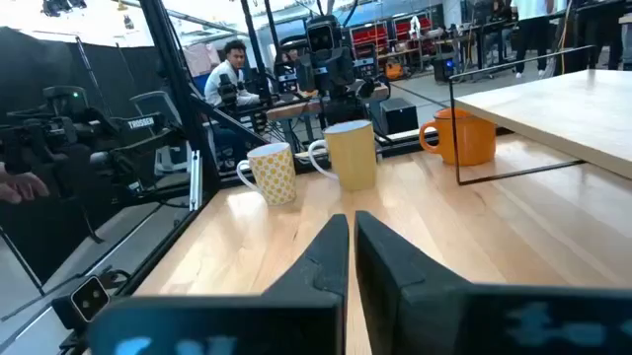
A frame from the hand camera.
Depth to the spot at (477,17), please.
394.5 centimeters
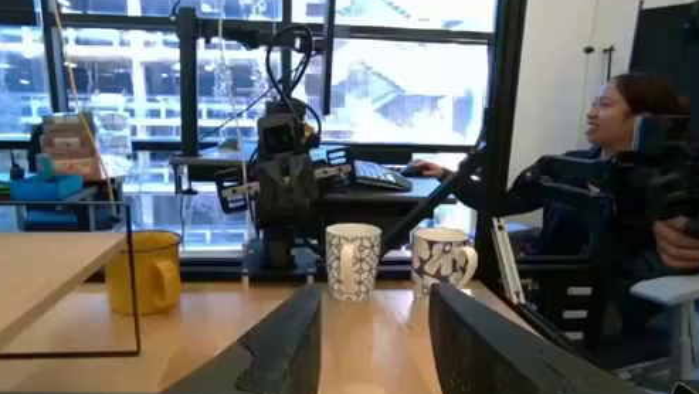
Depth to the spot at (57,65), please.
276.9 centimeters
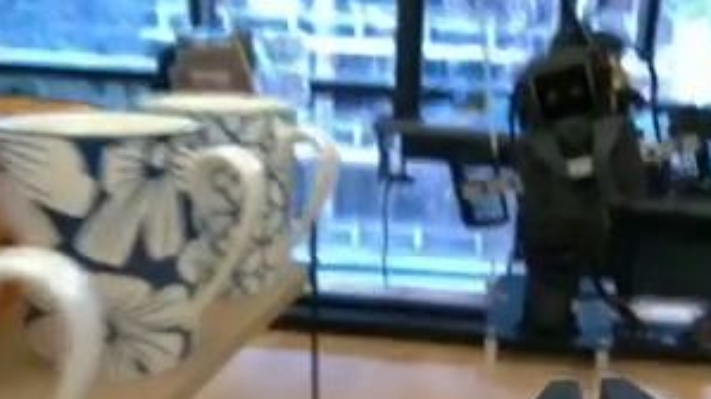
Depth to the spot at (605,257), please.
70.0 centimeters
